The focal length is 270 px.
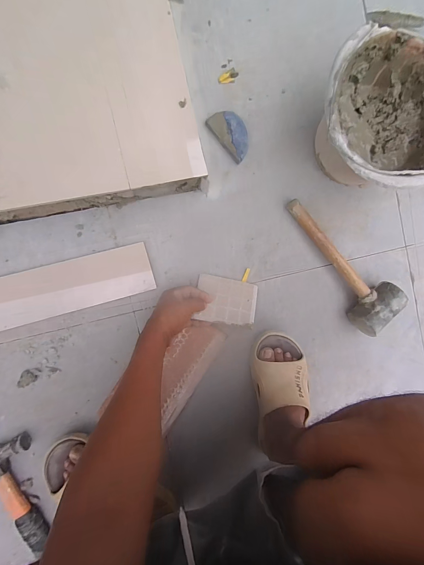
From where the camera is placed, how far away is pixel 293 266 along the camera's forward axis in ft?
1.784

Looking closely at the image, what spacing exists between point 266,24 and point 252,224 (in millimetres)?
384

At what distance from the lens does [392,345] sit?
58.2 cm

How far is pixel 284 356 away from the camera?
0.518 metres

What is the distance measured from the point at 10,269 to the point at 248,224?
0.438 metres

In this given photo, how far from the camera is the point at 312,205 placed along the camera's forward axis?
0.548 meters

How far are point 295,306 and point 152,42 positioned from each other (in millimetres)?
505

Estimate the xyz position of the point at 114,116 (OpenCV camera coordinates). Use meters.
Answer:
(-0.142, -0.246, 0.420)

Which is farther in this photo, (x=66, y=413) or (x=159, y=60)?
(x=66, y=413)

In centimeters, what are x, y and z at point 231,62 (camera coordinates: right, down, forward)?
(4.2, -42.1, 52.0)

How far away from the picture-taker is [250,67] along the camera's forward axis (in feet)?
1.720

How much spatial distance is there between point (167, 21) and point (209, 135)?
0.165 meters

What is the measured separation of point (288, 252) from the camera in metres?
0.545

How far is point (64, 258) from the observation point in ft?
1.690

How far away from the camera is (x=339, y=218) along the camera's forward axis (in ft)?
1.825

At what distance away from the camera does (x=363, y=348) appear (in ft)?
1.890

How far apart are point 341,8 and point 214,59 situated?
29.4cm

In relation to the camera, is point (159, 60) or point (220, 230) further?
point (220, 230)

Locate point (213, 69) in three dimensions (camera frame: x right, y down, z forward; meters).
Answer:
(0.007, -0.404, 0.518)

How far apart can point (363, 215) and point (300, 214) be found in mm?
158

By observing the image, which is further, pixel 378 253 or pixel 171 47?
pixel 378 253
